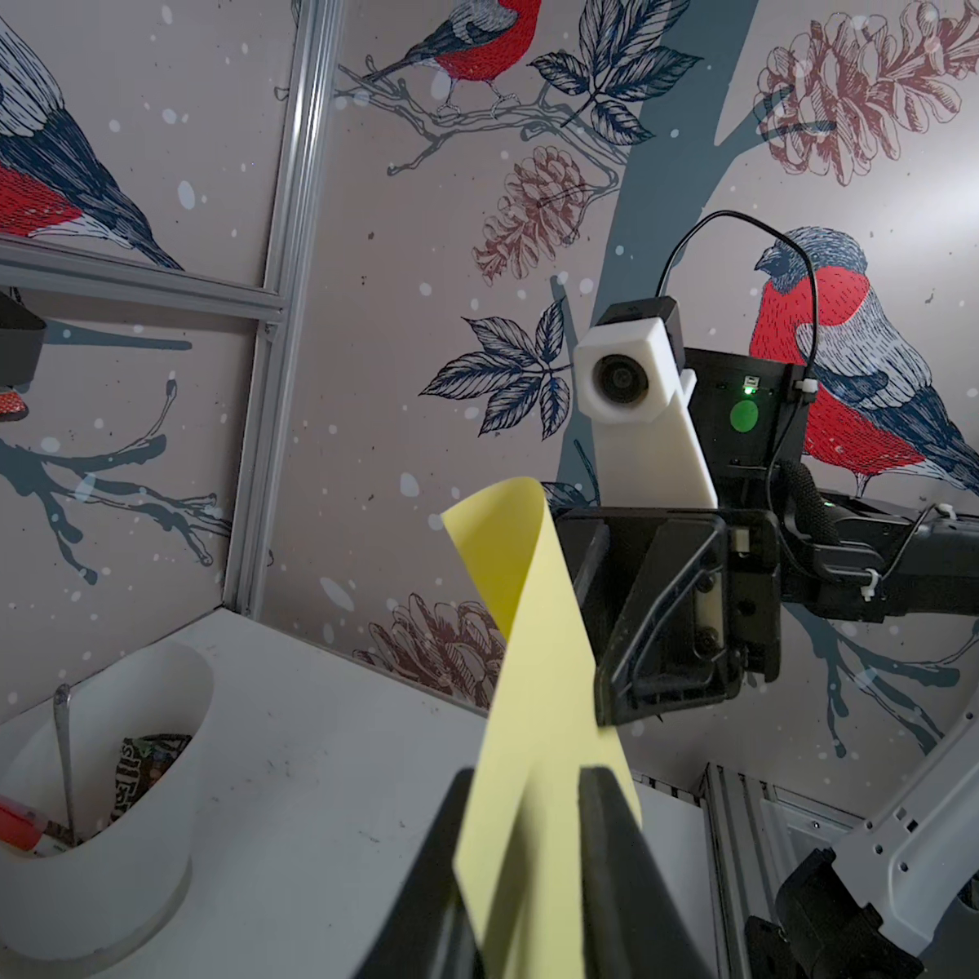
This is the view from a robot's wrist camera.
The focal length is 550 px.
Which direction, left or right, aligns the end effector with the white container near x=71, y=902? Confirmed: left.
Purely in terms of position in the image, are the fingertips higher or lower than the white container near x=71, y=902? The fingertips are higher in the image.
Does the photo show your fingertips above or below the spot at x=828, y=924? In the photo, the fingertips are above the spot at x=828, y=924.
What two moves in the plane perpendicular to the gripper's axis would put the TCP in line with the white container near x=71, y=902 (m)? It's 0.292 m to the left and 0.286 m down.
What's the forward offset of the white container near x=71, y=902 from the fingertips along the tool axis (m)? Approximately 0.130 m.
